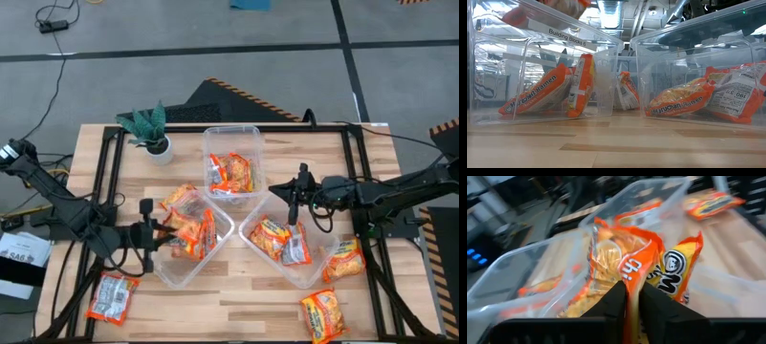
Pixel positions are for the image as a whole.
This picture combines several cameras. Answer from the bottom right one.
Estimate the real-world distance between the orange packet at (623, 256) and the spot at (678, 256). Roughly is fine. 4 centimeters or so.
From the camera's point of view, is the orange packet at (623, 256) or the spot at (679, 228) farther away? It would be the spot at (679, 228).
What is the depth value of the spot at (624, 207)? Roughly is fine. Looks like 47 centimeters.
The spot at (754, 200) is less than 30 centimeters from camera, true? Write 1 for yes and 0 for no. 0
